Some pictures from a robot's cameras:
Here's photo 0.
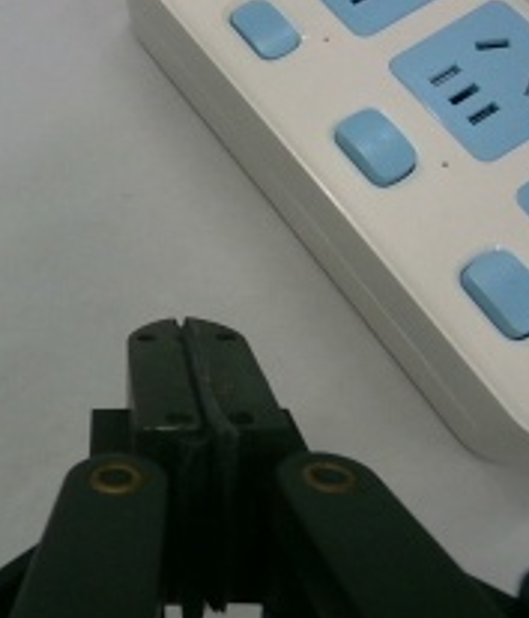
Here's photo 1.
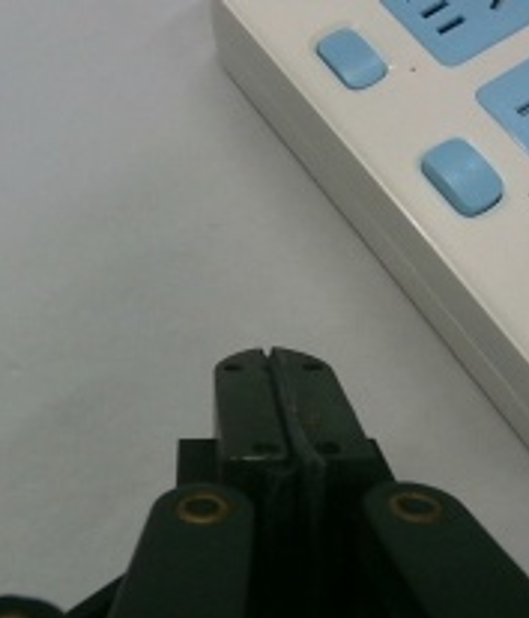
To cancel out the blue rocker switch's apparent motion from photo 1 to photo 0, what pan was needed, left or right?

left

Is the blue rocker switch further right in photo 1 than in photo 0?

yes

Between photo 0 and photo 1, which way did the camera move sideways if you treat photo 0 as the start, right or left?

left

